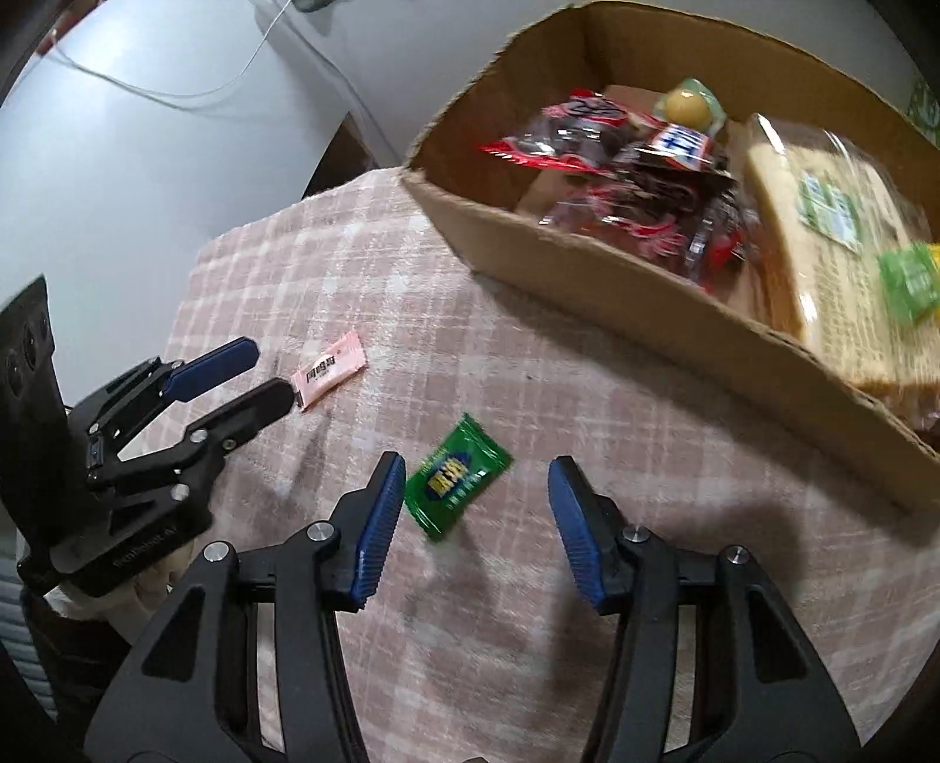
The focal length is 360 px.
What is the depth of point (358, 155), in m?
0.623
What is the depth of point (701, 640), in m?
0.048
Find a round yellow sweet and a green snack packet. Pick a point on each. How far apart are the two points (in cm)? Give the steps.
Round yellow sweet: pixel (685, 106), depth ≈ 11.4 cm
Green snack packet: pixel (456, 485), depth ≈ 13.0 cm
Gap in the image plane ≈ 19.9 cm
Depth gap = 13.0 - 11.4 = 1.6 cm
Straight-line distance = sqrt(gap in the image plane^2 + depth gap^2) = sqrt(19.9^2 + 1.6^2) = 20.0 cm
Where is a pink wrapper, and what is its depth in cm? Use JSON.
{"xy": [329, 370], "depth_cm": 17.0}
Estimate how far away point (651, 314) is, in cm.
8.7
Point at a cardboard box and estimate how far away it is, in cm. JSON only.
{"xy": [588, 264], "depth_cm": 8.1}
